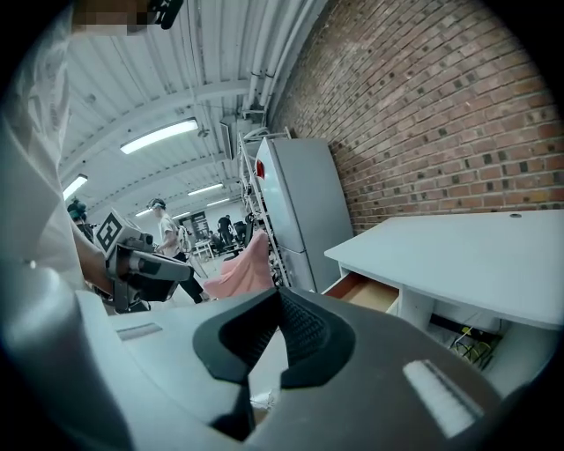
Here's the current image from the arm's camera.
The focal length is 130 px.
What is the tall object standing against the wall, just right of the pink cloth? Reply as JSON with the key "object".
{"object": "refrigerator"}
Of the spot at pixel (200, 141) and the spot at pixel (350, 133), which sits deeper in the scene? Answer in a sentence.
Of the pair the spot at pixel (200, 141) and the spot at pixel (350, 133), the one farther out is the spot at pixel (200, 141).
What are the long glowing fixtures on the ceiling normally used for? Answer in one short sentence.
They are used to light up the room.
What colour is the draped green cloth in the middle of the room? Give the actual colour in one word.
Pink
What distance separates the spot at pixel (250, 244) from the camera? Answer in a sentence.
From the lens, the spot at pixel (250, 244) is about 110.5 centimetres away.
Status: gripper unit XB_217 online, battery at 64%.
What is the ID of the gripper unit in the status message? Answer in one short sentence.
The gripper unit's ID is XB_217.
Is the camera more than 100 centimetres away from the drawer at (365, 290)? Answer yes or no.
No
